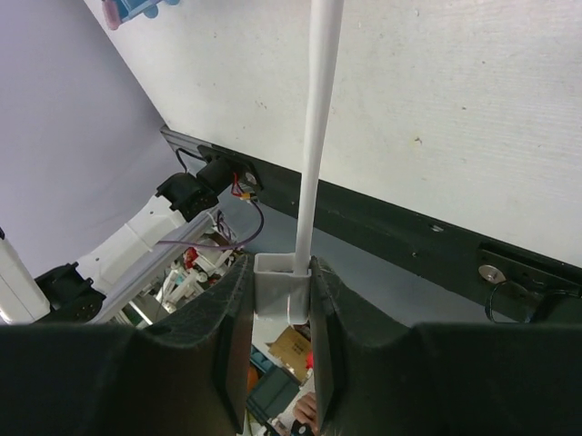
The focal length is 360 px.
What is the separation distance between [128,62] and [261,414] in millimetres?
2268

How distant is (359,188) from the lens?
0.472 m

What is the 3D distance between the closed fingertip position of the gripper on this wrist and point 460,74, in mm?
216

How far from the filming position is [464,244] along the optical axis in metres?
0.398

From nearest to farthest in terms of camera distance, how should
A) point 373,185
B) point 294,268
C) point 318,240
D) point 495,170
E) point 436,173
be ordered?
point 294,268
point 495,170
point 436,173
point 373,185
point 318,240

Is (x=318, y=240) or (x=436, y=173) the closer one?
(x=436, y=173)

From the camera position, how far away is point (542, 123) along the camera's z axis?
0.816 ft

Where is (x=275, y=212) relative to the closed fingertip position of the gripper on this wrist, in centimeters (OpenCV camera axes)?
(-2.7, -2.9, 61.4)

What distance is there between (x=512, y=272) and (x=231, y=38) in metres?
0.412

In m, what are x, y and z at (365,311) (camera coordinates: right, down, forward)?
(0.018, 0.022, 0.085)

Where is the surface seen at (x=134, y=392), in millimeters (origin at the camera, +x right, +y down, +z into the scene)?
(-16, 19, 37)

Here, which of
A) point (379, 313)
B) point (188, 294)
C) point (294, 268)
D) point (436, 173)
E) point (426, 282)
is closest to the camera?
point (379, 313)

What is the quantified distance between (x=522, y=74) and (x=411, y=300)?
0.433m

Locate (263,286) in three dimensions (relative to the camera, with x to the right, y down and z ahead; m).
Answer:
(-0.010, 0.026, 0.133)

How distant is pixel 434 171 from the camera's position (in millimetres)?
354

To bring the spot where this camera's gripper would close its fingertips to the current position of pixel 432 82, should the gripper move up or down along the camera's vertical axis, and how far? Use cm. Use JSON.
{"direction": "up", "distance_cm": 12.7}

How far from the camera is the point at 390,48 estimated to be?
29.2 centimetres

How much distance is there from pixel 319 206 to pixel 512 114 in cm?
35.2

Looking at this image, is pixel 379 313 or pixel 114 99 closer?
pixel 379 313

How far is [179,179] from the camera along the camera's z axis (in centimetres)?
68.9

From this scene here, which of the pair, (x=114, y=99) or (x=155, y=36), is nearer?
(x=155, y=36)

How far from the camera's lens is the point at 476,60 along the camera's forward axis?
0.250 meters

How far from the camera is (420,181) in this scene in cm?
37.9

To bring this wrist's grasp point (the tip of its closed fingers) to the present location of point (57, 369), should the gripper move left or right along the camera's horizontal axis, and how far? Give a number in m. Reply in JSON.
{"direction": "left", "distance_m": 0.017}

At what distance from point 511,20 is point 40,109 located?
844 mm

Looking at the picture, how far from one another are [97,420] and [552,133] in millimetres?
306

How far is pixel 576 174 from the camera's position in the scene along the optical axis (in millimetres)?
257
